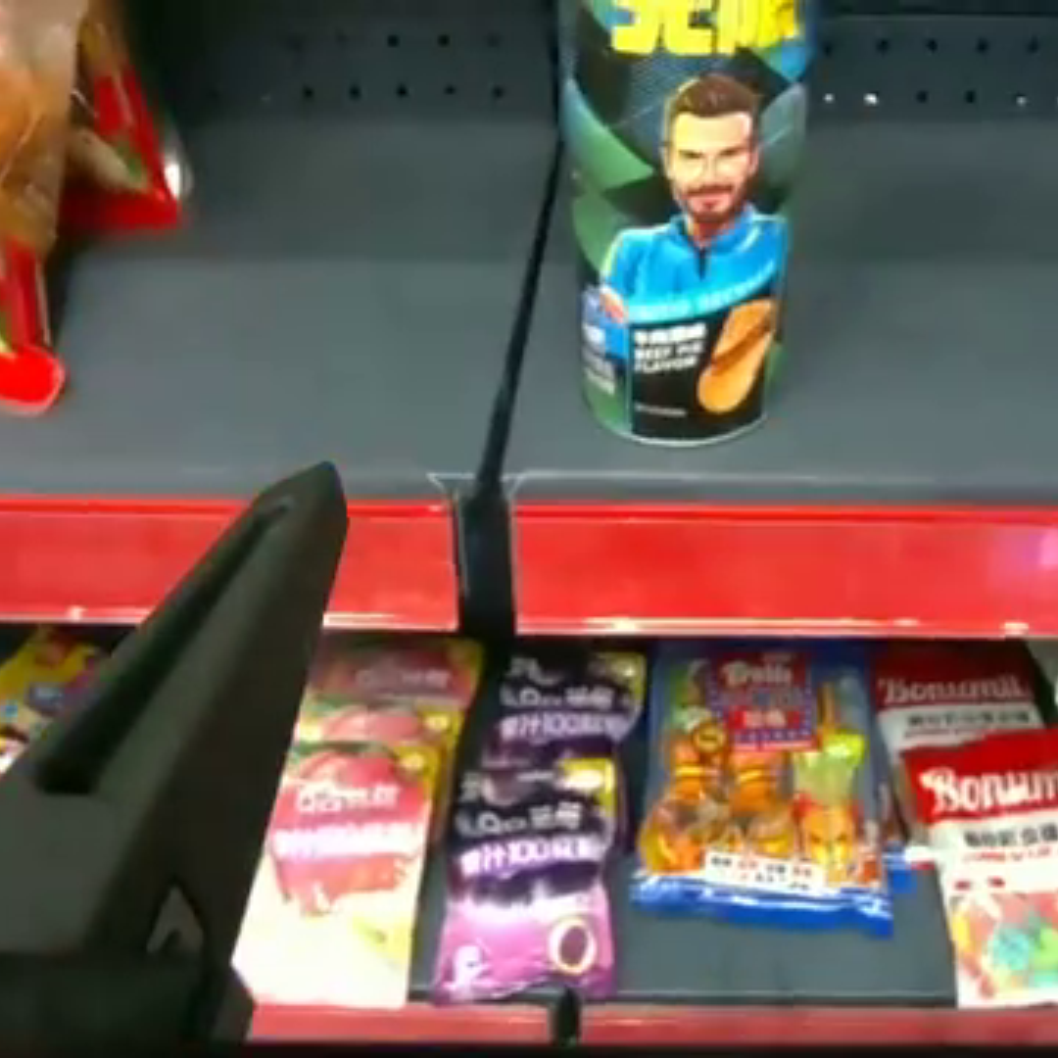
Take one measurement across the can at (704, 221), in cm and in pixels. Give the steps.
Actual size ≈ 5.8 cm
Edges: (574, 221), (789, 221)
Apparent size = 789 − 574 = 215 px
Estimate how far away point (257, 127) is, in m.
0.482
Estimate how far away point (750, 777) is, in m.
0.635
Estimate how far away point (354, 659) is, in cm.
72.3
